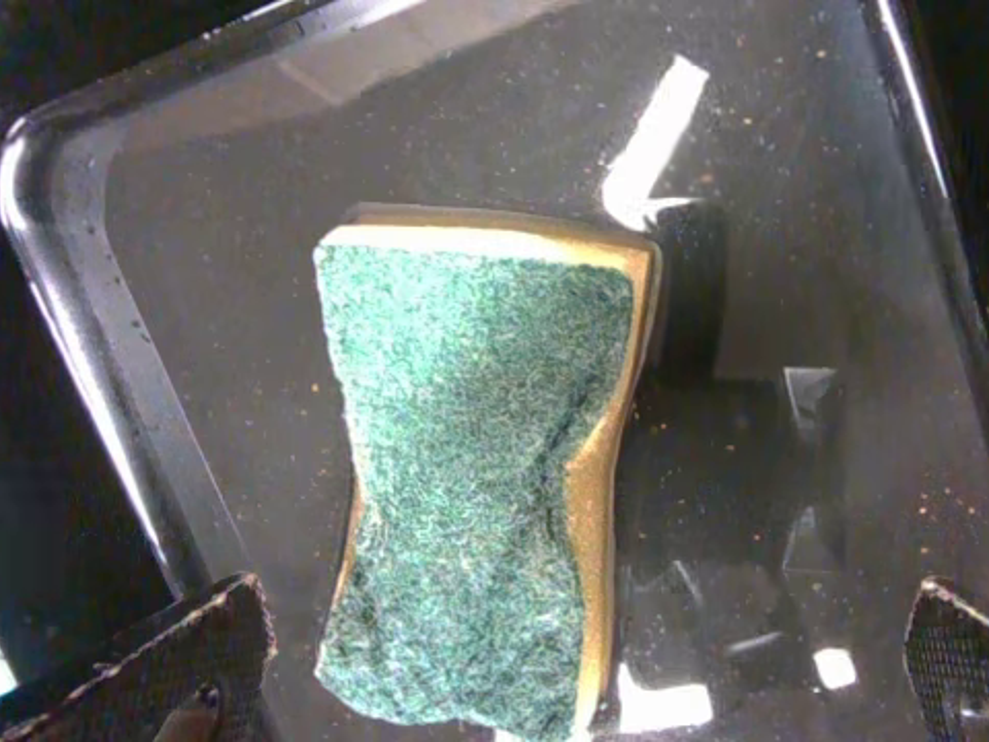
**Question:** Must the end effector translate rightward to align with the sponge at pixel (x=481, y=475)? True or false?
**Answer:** False.

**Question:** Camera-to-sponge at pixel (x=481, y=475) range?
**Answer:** 11.7 cm.

